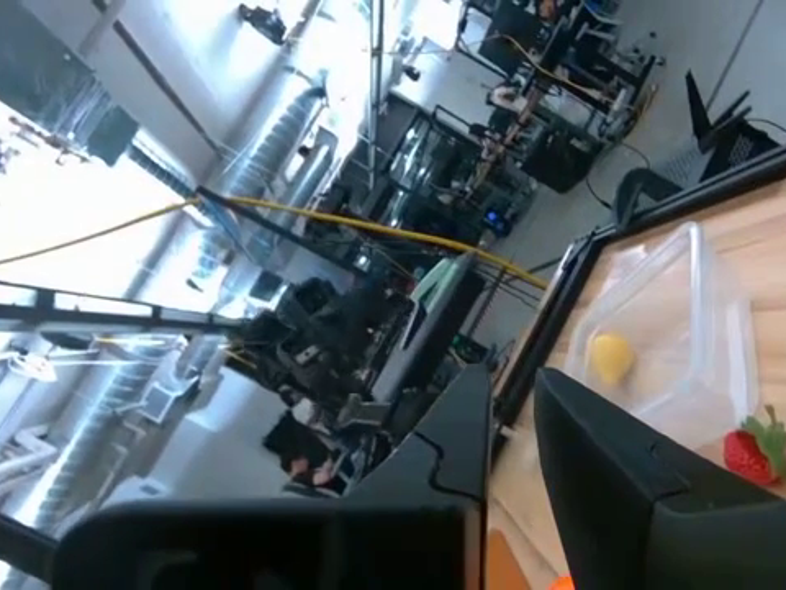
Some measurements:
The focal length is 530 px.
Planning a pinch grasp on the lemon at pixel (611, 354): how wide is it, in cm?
The lemon at pixel (611, 354): about 4.5 centimetres.
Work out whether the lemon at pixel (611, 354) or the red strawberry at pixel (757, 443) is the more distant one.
I'd go with the lemon.
